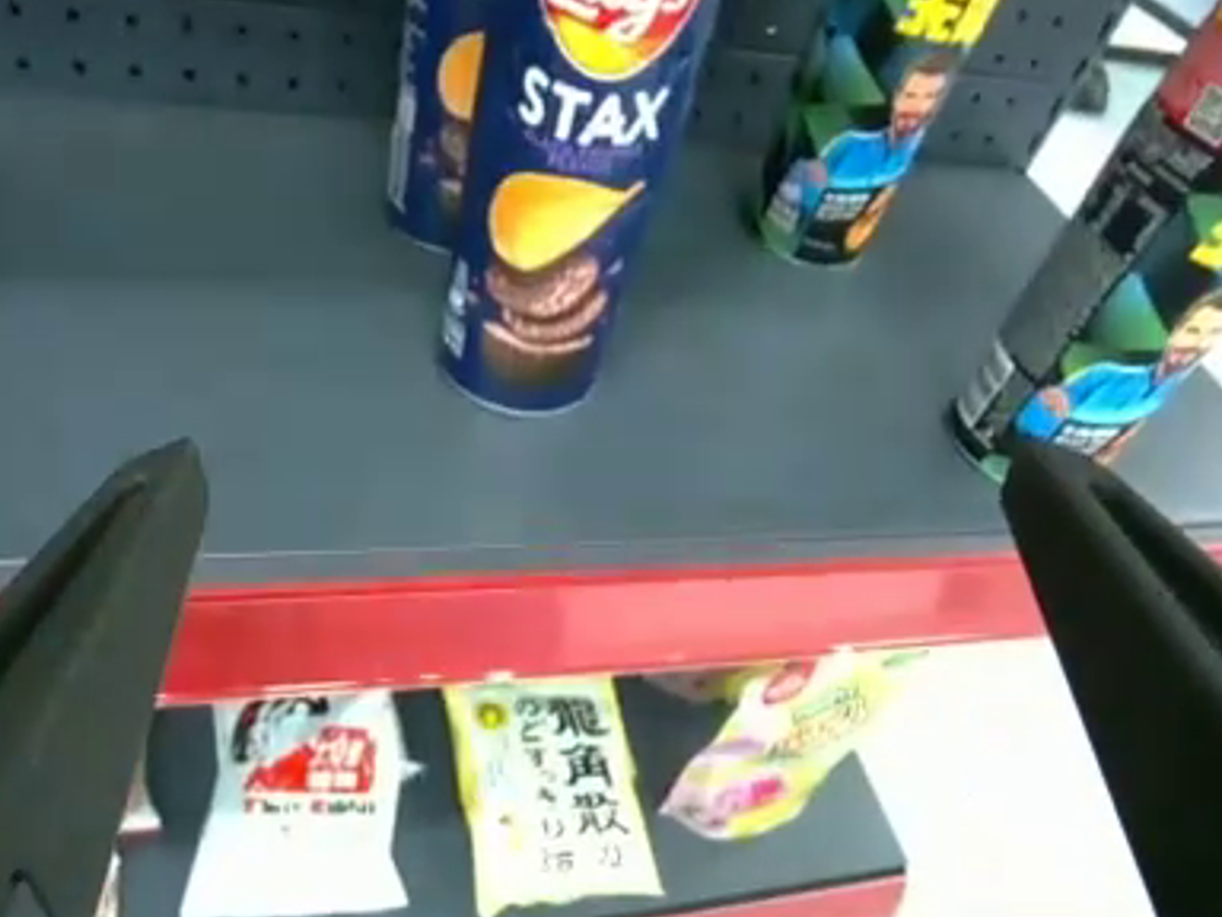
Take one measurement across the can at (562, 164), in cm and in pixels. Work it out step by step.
Real size ≈ 6.1 cm
Endpoints: (471, 146), (658, 183)
Size in pixels = √((658 - 471)² + (183 - 146)²) = 191 px
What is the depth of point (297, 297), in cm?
42.6
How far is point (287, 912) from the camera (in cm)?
66.8
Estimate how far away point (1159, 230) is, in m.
0.365
